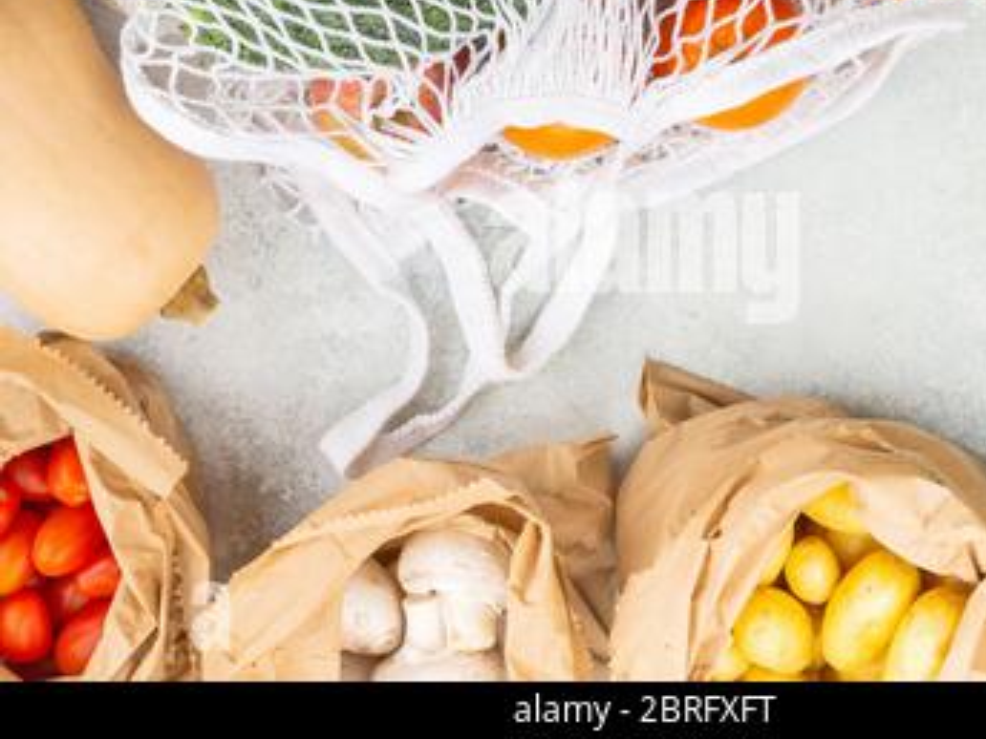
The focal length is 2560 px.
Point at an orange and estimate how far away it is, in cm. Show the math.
Position in the image: (726, 35)
Edges: (686, 4), (786, 107)
Size in pixels = sqrt((786 - 686)^2 + (107 - 4)^2) = 144 px
Physical size ≈ 5.9 cm
Distance = focal length * physical size / size in pixels = 2560 * 5.9 / 144 = 104.9 cm
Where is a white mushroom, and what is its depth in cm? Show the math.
Position in the image: (439, 668)
Edges: (376, 668), (503, 668)
Size in pixels = 503 - 376 = 127 px
Physical size ≈ 5.7 cm
Distance = focal length * physical size / size in pixels = 2560 * 5.7 / 127 = 114.9 cm
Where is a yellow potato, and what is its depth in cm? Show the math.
Position in the image: (867, 611)
Edges: (835, 668), (898, 559)
Size in pixels = sqrt((898 - 835)^2 + (668 - 559)^2) = 126 px
Physical size ≈ 5.6 cm
Distance = focal length * physical size / size in pixels = 2560 * 5.6 / 126 = 113.8 cm
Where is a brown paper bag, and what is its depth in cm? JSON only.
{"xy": [778, 474], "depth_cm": 111.3}
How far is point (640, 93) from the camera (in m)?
1.05
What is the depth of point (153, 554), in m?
1.18
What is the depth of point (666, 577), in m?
1.11
